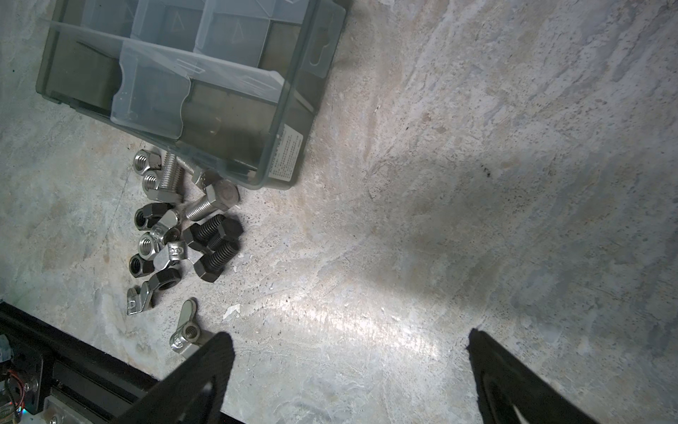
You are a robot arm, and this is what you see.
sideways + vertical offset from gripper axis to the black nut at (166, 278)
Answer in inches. Left: 6.5 in and down: 2.6 in.
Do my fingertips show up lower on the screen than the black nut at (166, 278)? Yes.
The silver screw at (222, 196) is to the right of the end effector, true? No.
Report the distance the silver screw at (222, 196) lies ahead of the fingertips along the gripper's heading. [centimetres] Approx. 12.2 cm.
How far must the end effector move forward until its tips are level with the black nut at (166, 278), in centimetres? Approx. 11.0 cm.
